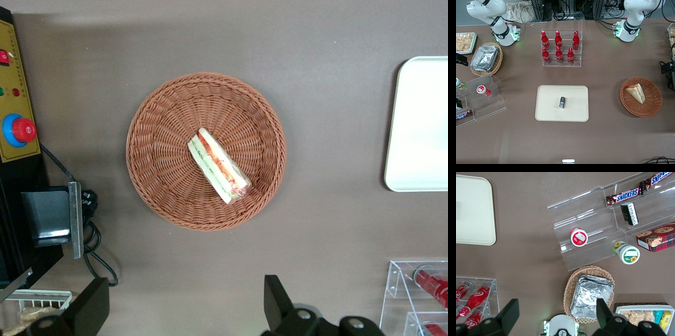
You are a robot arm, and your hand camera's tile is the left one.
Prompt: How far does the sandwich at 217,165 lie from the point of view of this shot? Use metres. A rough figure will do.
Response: 0.46 m

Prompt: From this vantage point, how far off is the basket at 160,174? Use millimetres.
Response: 549 mm

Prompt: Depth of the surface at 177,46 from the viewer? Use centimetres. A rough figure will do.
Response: 51 cm

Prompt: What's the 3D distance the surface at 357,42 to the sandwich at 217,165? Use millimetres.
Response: 352 mm

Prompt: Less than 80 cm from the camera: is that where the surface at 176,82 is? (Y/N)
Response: Y

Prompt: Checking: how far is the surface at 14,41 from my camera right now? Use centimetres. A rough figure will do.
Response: 48 cm

